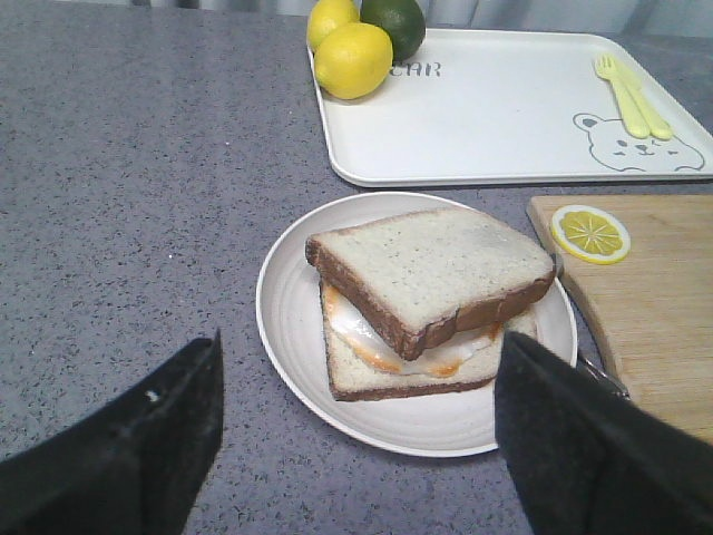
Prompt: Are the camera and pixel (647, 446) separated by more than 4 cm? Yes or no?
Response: Yes

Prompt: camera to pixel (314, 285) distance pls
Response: 36.6 cm

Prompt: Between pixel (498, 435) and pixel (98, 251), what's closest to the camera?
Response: Pixel (498, 435)

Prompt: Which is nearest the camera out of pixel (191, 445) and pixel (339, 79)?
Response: Pixel (191, 445)

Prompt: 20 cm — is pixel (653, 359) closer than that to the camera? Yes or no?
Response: No

